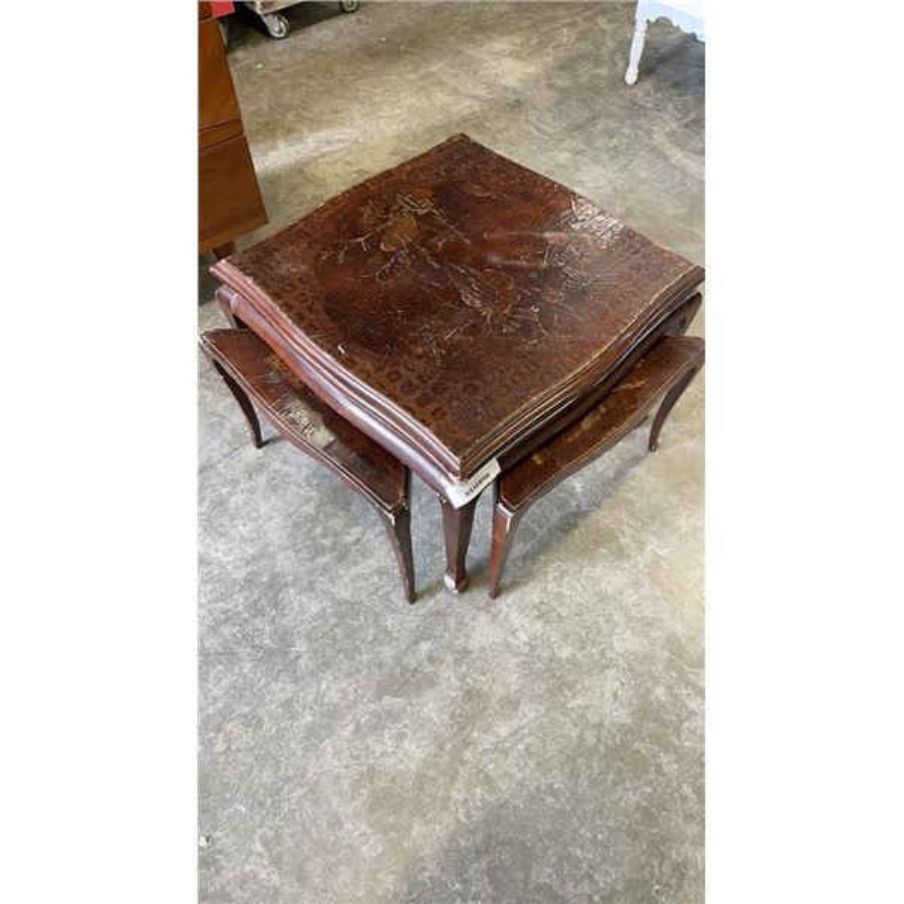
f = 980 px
The physical width of the dark wood table located at (x=461, y=312) comes out to 0.67 metres.
At full length, the wooden stool located at (x=317, y=433) measures close to 0.51 metres.
Seen from the camera, the auction tag located at (x=472, y=484) lies at a depth of 1.33 metres.
